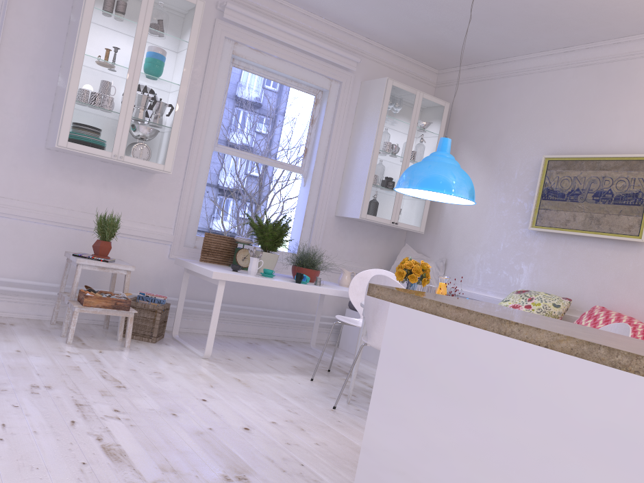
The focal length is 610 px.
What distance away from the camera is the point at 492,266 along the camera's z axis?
5.39 meters

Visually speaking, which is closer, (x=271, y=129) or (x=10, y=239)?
(x=10, y=239)

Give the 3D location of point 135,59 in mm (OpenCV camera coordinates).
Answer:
(-1311, -1279, 4285)

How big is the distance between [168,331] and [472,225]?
9.47ft

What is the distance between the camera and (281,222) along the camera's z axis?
4.84 meters

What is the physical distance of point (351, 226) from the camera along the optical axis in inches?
235

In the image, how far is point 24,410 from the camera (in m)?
2.58

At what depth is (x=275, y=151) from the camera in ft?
18.3

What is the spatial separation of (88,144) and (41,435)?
2.36 metres

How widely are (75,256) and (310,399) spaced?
6.12ft

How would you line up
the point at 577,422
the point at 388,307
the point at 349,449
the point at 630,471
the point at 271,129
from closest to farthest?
the point at 630,471, the point at 577,422, the point at 349,449, the point at 388,307, the point at 271,129

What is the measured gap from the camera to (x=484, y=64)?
5787 mm

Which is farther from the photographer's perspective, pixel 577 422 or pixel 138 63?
pixel 138 63

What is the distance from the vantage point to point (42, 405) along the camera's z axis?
2.68 meters

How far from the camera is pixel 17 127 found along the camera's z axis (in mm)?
4269

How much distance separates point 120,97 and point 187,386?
2.10 metres

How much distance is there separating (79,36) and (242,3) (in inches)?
60.5

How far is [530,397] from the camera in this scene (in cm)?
158

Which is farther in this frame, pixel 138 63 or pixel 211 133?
pixel 211 133

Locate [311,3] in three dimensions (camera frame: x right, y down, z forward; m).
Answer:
(-0.09, -2.02, 5.19)

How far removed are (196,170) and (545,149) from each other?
2932 mm

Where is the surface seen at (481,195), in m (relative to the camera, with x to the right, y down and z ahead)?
(1.48, -0.42, 5.63)

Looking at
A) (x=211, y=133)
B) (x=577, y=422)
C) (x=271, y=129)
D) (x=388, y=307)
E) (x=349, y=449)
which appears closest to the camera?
(x=577, y=422)
